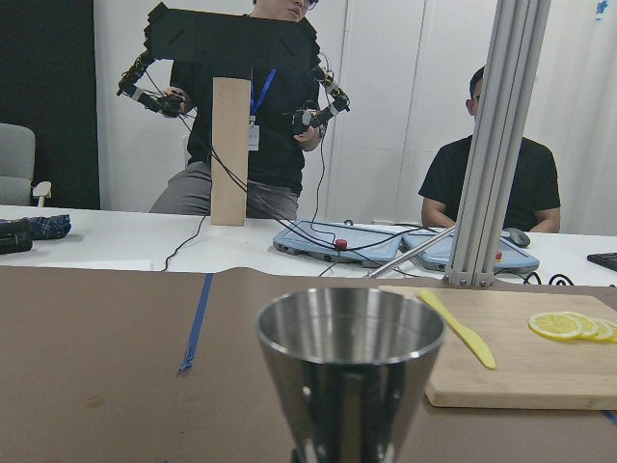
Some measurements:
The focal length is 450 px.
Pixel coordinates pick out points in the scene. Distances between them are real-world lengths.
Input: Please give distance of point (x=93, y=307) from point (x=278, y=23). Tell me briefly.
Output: distance from point (x=93, y=307) to point (x=278, y=23) is roughly 862 mm
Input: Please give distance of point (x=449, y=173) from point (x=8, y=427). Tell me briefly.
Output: distance from point (x=449, y=173) to point (x=8, y=427) is roughly 1711 mm
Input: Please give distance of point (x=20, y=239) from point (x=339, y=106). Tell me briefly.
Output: distance from point (x=20, y=239) to point (x=339, y=106) is roughly 849 mm
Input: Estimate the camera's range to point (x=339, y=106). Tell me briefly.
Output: The z-distance from the camera to point (x=339, y=106) is 1261 mm.
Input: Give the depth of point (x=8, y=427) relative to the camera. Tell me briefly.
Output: Point (x=8, y=427) lies at roughly 346 mm from the camera.
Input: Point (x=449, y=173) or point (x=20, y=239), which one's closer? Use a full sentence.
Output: Point (x=20, y=239) and point (x=449, y=173) differ in depth, and the closer of them is point (x=20, y=239).
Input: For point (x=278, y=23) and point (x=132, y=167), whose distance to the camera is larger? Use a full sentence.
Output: As for point (x=278, y=23) and point (x=132, y=167), the farther away is point (x=132, y=167).
